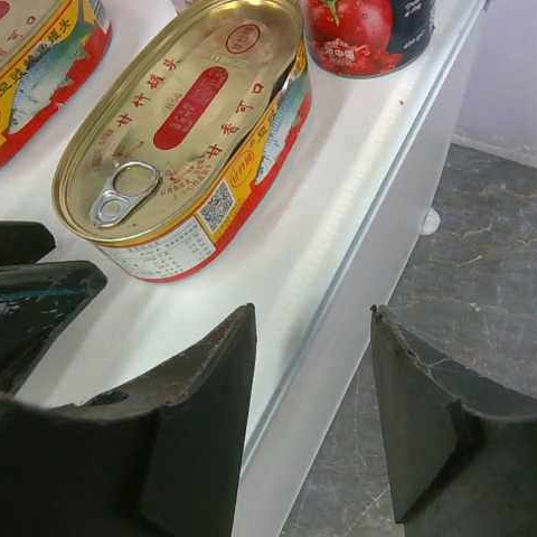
Prompt: left/right distance from the fingertips to the tin @ (x=167, y=168)
[m]
Response: Left 0.059 metres

Prompt: How much more forward travel do the fingers need to be level with the dark can in m?
Response: 0.139 metres

Prompt: If I wanted my jaws lined up with the dark can, how far would I slide sideways in m?
Response: Right 0.022 metres

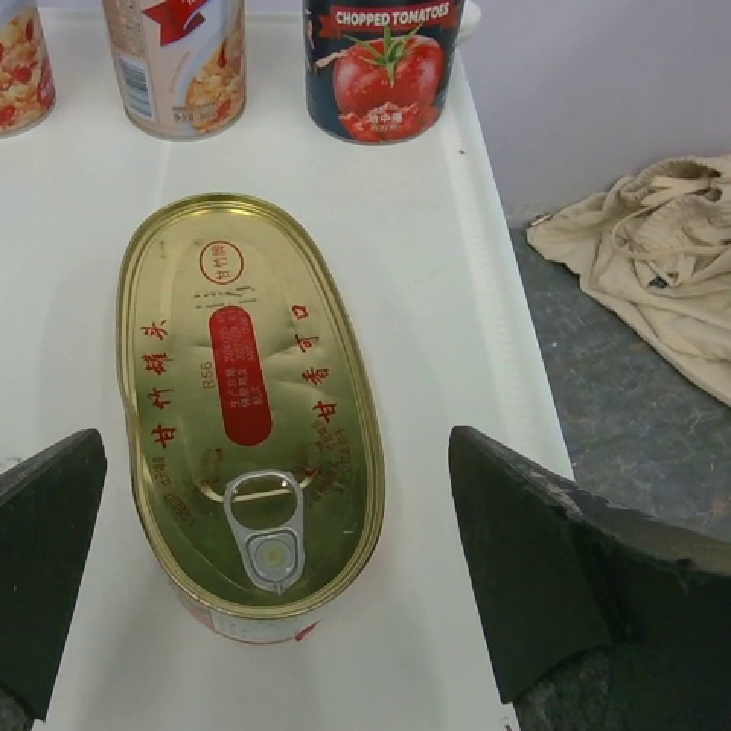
Prompt: left/right distance from the fingertips to the dark can @ (x=381, y=54)
[m]
Response: Right 0.046 metres

Prompt: How much more forward travel do the fingers need to be level with the dark can @ (x=381, y=54) in m?
Response: 0.183 metres

Prompt: If I wanted my jaws lined up with the tin @ (x=255, y=445), how far would I slide sideways in m?
Response: Left 0.006 metres

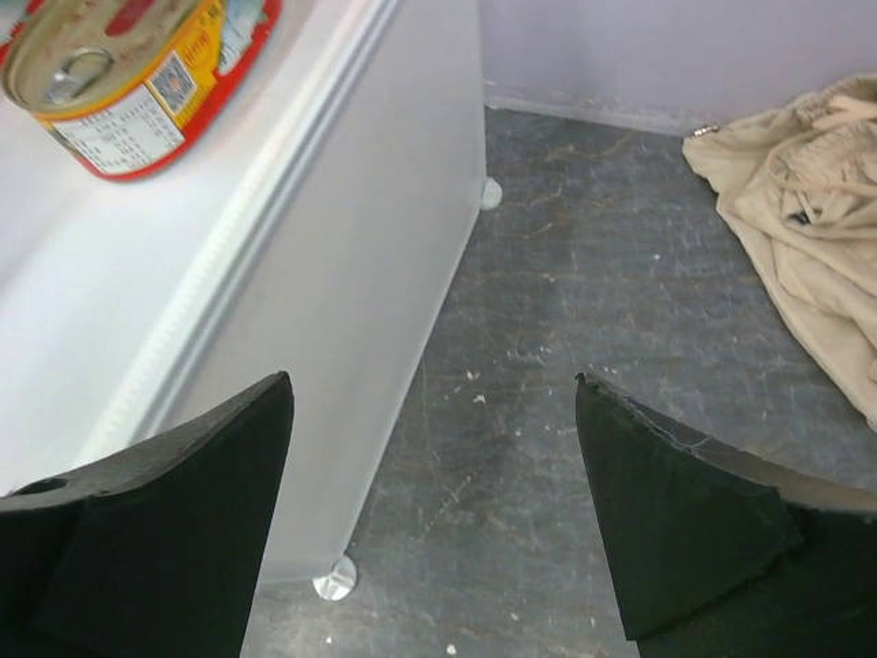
Prompt: left/right distance from the fingertips to the tin @ (x=126, y=78)
[m]
Response: Left 0.118 metres

Prompt: How much more forward travel do the fingers need to be level with the tin @ (x=126, y=78) in m?
Response: 0.123 metres

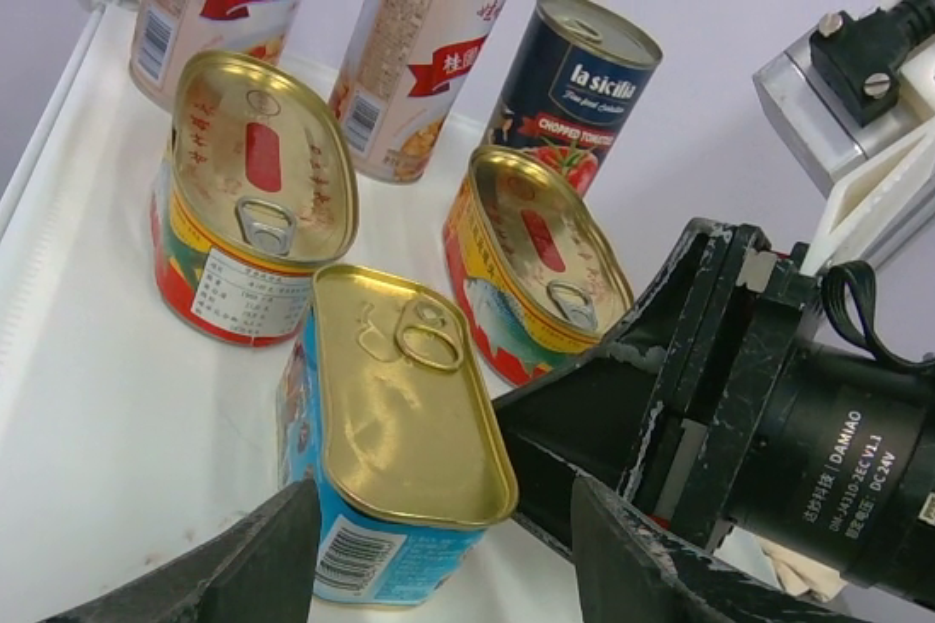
Prompt: left/right distance from the fingertips to the tin @ (x=384, y=407)
[m]
Response: Left 0.016 metres

Prompt: How much more forward travel do the fingers need to be level with the tin @ (x=384, y=407) in m?
Response: 0.032 metres

